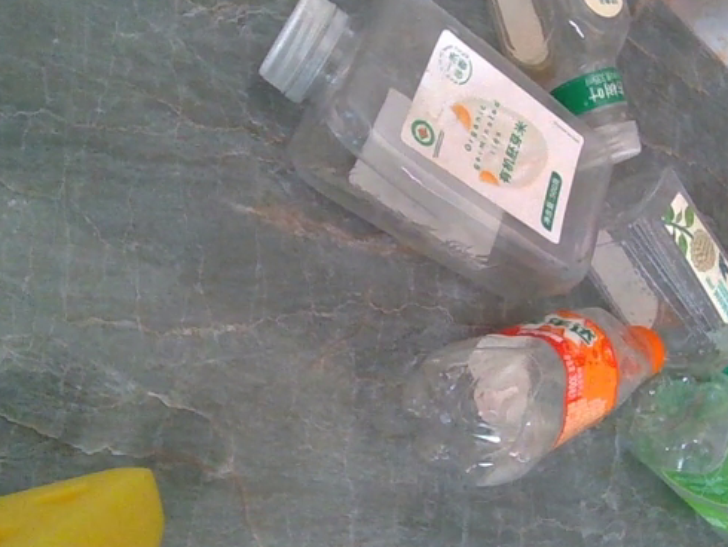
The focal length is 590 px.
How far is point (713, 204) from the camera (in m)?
0.434
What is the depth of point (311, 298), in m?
0.247
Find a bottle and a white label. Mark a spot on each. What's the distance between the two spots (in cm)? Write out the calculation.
Bottle: at (498, 399), depth ≈ 21.6 cm
White label: at (476, 124), depth ≈ 24.8 cm
Difference in the image plane ≈ 10.9 cm
Depth difference = 24.8 − 21.6 = 3.2 cm
Straight-line distance = √(difference in the image plane² + depth difference²) = √(10.9² + 3.2²) = 11.4 cm
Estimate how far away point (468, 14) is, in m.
0.327
